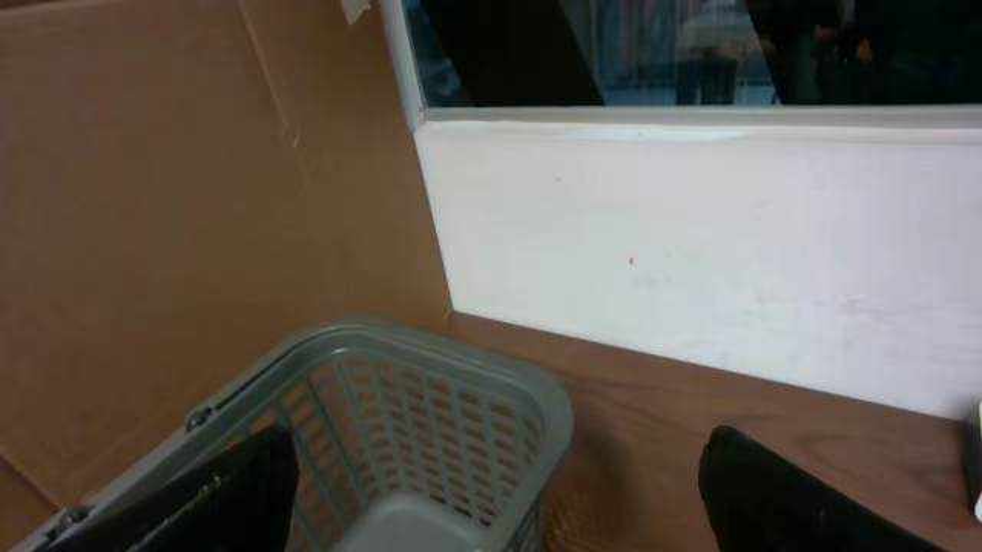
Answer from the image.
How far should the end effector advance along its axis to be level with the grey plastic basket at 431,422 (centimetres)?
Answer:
31.5cm
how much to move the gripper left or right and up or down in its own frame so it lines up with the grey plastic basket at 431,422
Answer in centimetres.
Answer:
Left: 6.3cm, then down: 28.0cm
